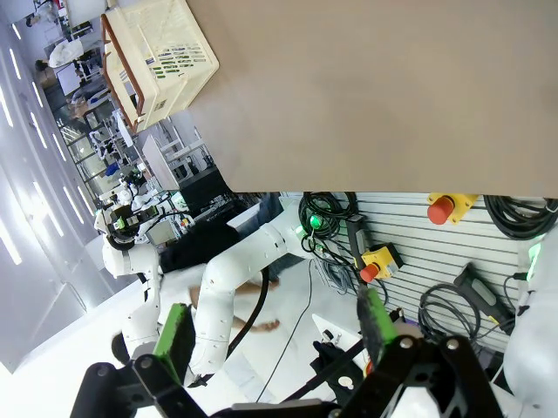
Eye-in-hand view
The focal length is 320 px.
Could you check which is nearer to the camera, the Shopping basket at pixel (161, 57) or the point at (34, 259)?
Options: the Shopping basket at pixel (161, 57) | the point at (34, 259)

the Shopping basket at pixel (161, 57)

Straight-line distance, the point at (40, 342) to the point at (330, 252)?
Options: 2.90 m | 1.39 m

2.90 m

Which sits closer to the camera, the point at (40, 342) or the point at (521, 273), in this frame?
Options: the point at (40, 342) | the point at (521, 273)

the point at (521, 273)

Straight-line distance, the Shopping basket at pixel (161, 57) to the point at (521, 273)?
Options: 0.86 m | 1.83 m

0.86 m

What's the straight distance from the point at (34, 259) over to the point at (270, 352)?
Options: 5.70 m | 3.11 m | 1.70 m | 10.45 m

3.11 m

